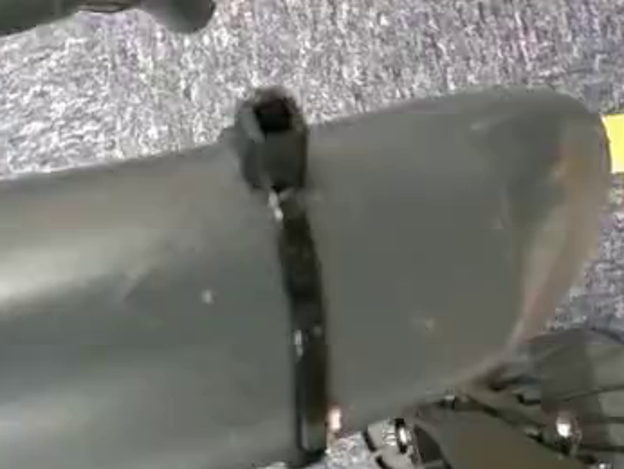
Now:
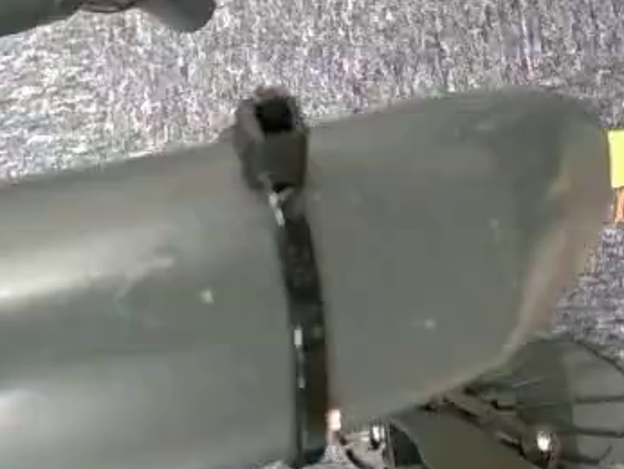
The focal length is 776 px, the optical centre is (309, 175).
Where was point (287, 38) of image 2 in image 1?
[286, 52]
